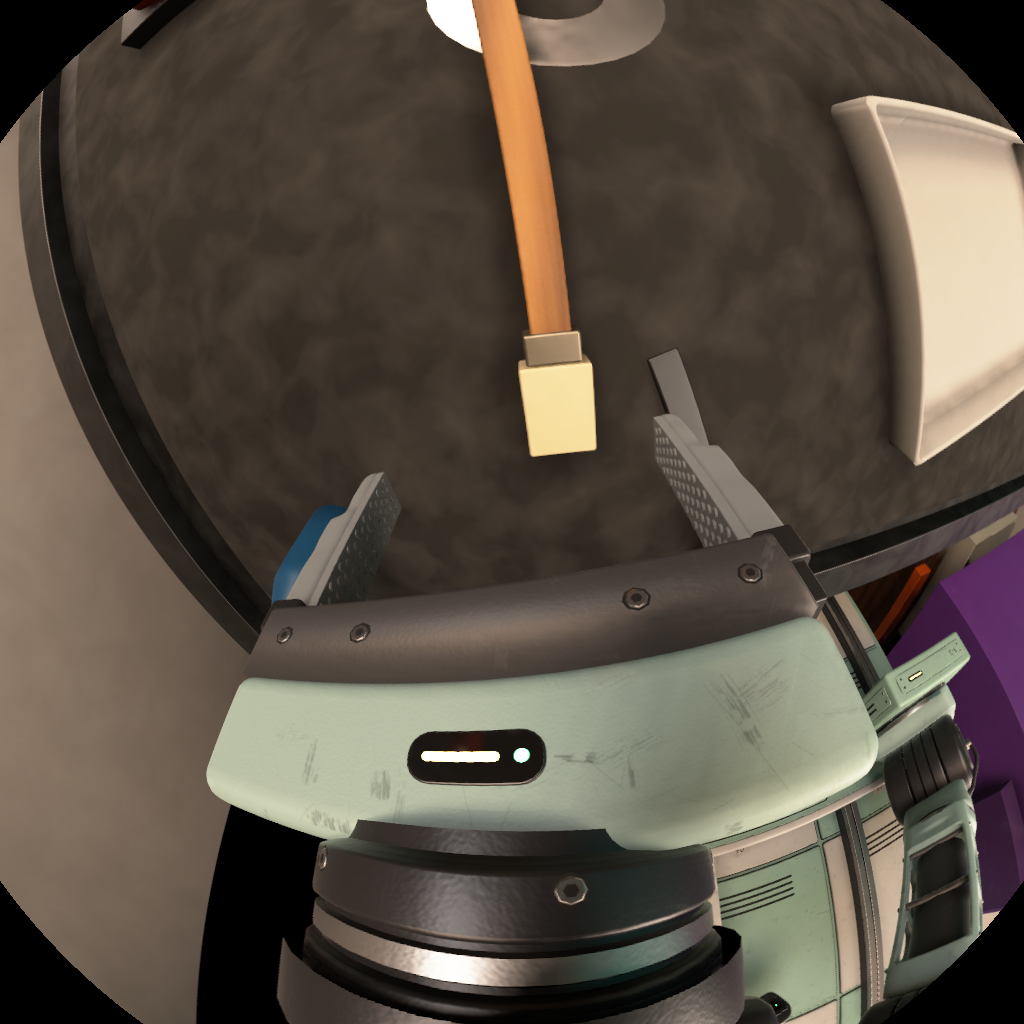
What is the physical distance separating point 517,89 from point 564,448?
22.7cm

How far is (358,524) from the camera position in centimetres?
12.7

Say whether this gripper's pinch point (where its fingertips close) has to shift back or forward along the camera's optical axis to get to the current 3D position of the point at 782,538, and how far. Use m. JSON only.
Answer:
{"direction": "back", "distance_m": 0.080}

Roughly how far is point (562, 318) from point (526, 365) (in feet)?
0.116

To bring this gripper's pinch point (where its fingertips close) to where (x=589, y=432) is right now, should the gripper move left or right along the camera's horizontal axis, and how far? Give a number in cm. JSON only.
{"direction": "right", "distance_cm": 4.7}

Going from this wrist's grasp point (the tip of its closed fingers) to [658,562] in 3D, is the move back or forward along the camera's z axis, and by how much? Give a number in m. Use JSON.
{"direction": "back", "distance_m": 0.088}

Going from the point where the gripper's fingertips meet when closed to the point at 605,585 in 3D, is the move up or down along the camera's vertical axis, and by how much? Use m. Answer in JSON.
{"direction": "down", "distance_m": 0.032}

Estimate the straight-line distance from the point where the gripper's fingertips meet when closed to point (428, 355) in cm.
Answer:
12.6

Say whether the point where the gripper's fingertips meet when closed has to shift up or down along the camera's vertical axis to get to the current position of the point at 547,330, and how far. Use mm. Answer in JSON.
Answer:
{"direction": "up", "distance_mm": 85}

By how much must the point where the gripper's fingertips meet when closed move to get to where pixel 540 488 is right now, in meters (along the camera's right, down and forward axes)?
(0.019, 0.002, 0.137)

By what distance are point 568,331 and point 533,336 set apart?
0.020 meters

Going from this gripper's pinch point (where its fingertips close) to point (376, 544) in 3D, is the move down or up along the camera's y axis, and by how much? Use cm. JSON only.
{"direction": "down", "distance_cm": 3.2}

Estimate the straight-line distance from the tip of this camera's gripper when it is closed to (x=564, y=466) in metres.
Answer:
0.131

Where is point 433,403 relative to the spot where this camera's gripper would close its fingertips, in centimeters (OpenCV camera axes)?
(-5.6, -5.5, 9.7)

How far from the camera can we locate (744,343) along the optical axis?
0.694 feet

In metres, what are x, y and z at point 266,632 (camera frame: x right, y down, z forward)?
(-0.056, 0.027, 0.071)

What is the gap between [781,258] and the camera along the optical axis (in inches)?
6.71

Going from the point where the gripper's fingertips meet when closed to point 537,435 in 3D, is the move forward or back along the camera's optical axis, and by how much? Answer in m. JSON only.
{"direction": "forward", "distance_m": 0.087}

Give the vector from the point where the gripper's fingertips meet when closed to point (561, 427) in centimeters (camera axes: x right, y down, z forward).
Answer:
(2.9, -3.4, 8.3)

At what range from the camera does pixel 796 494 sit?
0.284 m
